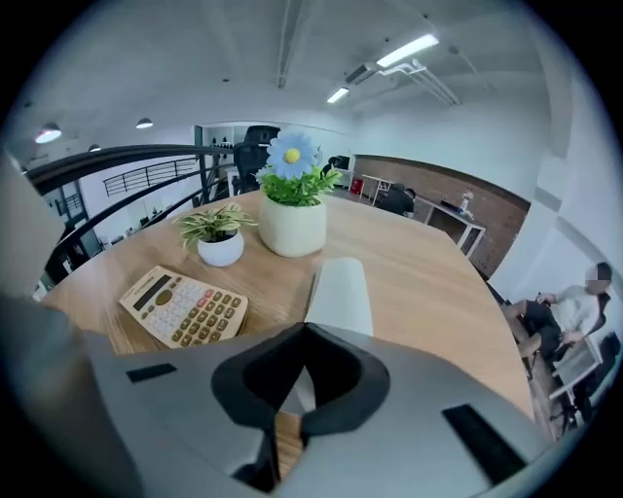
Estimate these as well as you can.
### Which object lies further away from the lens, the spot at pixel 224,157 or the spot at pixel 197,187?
The spot at pixel 224,157.

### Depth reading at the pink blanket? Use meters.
No pink blanket in this image.

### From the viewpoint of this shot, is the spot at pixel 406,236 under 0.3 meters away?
No.

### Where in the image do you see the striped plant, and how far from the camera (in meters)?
218,236, 0.19 meters

